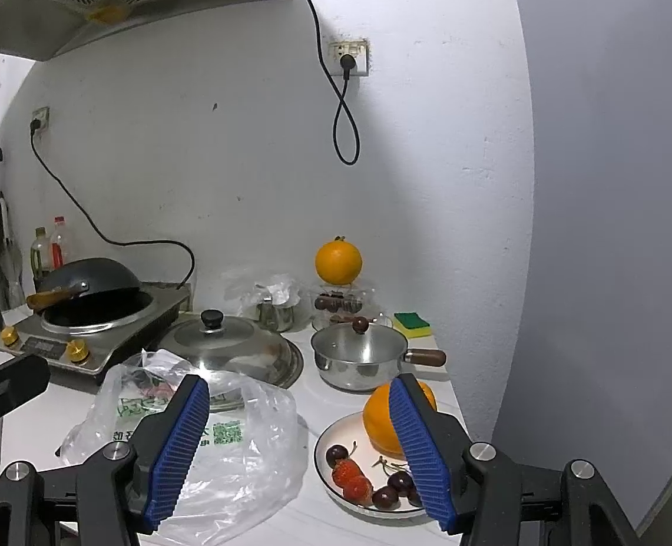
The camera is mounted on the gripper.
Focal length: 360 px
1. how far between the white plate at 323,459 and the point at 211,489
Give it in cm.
14.0 centimeters
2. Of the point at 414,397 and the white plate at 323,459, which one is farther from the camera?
the white plate at 323,459
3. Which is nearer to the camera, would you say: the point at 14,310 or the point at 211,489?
the point at 211,489
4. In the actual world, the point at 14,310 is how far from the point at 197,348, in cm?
85.9 centimeters
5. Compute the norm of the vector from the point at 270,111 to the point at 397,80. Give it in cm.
31.1 centimeters
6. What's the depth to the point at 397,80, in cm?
76.1 centimeters
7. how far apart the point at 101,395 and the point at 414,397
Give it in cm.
44.8 centimeters
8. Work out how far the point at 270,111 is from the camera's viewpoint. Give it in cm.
79.9 centimeters
